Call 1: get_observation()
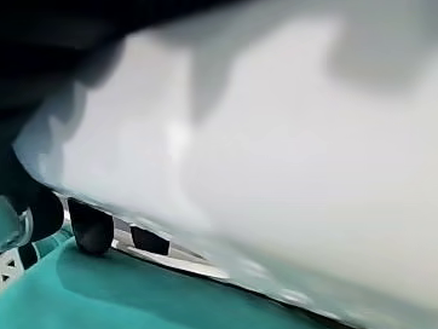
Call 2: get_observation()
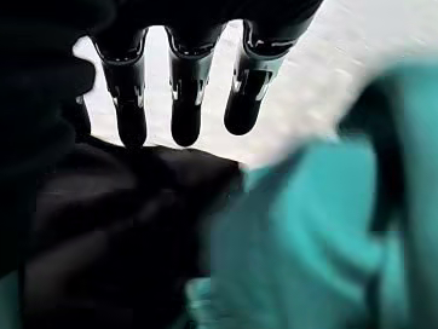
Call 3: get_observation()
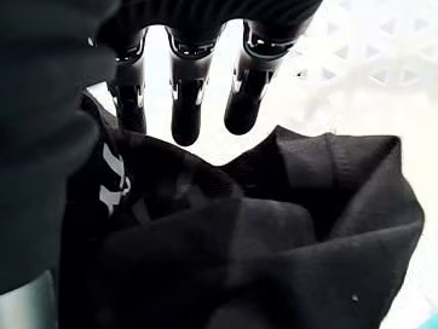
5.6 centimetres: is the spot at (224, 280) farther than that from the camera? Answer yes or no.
yes
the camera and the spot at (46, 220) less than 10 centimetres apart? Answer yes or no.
yes
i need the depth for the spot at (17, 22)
4.8 centimetres
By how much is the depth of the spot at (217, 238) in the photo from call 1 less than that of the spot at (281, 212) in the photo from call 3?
9.5 centimetres
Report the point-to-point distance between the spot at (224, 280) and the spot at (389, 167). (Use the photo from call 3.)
10.5 centimetres
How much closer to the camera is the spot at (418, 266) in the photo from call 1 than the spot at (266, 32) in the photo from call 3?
6.4 centimetres
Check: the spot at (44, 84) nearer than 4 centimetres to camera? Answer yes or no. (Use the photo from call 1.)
no
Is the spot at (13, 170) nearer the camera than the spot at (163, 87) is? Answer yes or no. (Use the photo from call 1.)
no
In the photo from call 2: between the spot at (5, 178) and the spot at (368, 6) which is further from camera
the spot at (368, 6)
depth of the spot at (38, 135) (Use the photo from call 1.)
8.3 centimetres
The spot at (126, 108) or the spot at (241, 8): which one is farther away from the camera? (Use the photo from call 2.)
the spot at (126, 108)
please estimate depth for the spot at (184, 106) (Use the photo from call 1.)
6.3 centimetres
